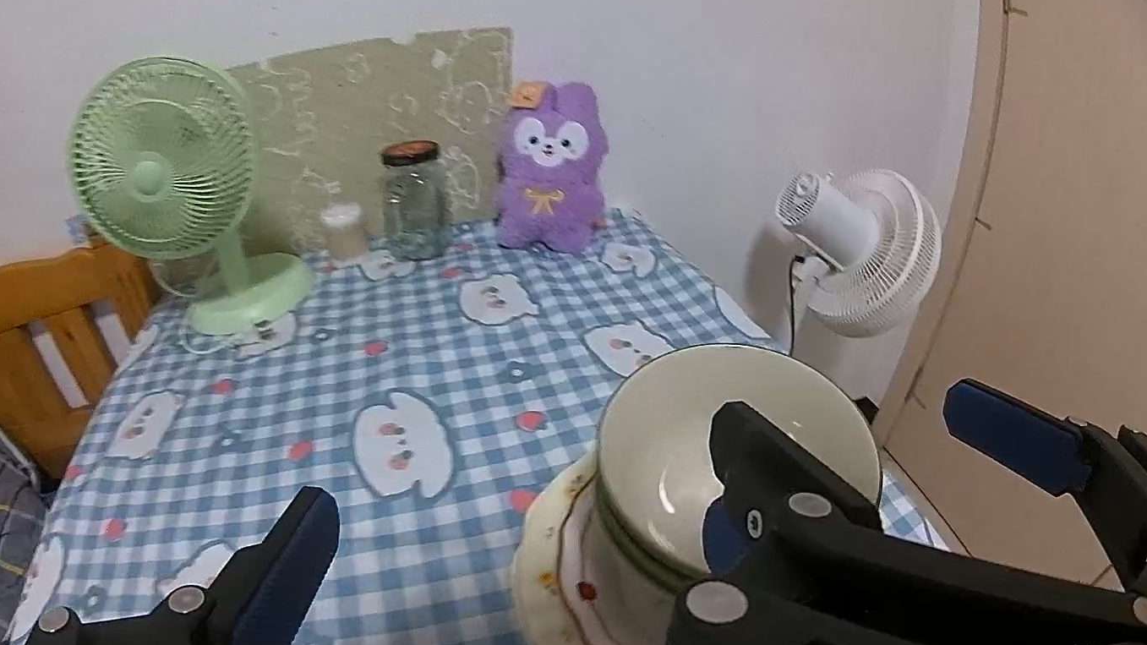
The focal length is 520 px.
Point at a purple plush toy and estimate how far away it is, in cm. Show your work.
Position in the image: (552, 149)
Edges: (501, 163), (599, 168)
Span in pixels = sqrt((599 - 501)^2 + (168 - 163)^2) = 98 px
Physical span: about 12.3 cm
Distance = focal length * physical span / span in pixels = 520 * 12.3 / 98 = 65.3 cm
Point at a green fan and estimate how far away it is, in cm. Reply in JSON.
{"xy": [162, 149], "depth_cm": 35.9}
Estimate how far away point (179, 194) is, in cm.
39.4
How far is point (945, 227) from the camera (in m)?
0.911
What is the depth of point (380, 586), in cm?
29.0
